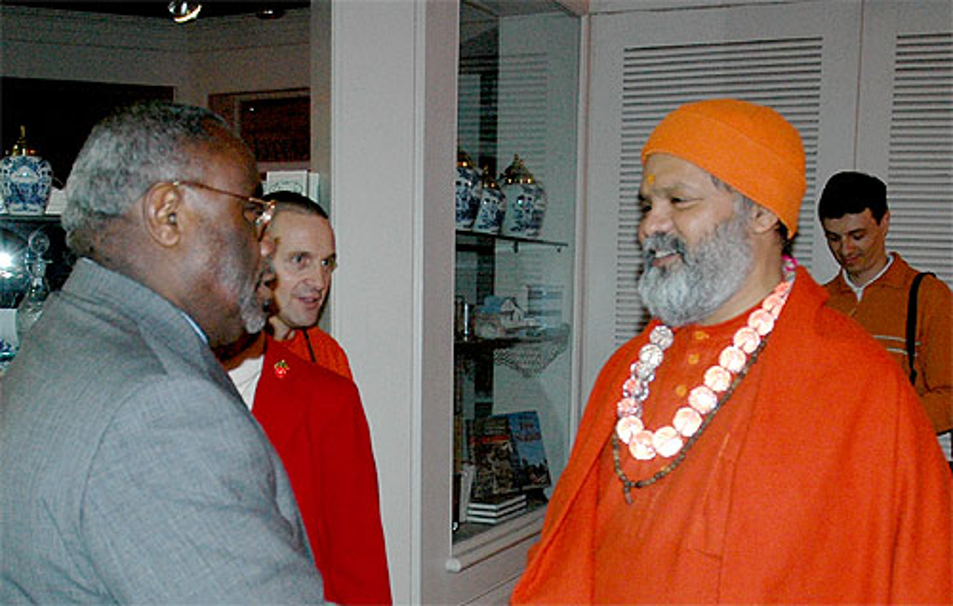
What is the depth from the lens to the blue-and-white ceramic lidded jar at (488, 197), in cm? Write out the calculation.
Edges: (491, 171), (482, 233)
True size across the line of sight ≈ 21.9 cm
Apparent size = sqrt((491 - 482)^2 + (233 - 171)^2) = 63 px
Focal length ≈ 940 px
Depth = focal length * true size / apparent size = 940 * 21.9 / 63 = 326.8 cm
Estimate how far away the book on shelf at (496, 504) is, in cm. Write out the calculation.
Edges: (466, 512), (527, 502)
True size across the line of sight ≈ 21.5 cm
Apparent size = sqrt((527 - 466)^2 + (512 - 502)^2) = 62 px
Depth = focal length * true size / apparent size = 940 * 21.5 / 62 = 326.0 cm
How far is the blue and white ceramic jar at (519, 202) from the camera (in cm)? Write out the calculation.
Edges: (518, 155), (521, 238)
True size across the line of sight ≈ 31.1 cm
Apparent size = sqrt((521 - 518)^2 + (238 - 155)^2) = 83 px
Depth = focal length * true size / apparent size = 940 * 31.1 / 83 = 352.2 cm
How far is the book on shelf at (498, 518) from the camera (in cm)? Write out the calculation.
Edges: (466, 514), (524, 513)
True size across the line of sight ≈ 19.6 cm
Apparent size = sqrt((524 - 466)^2 + (514 - 513)^2) = 58 px
Depth = focal length * true size / apparent size = 940 * 19.6 / 58 = 317.7 cm
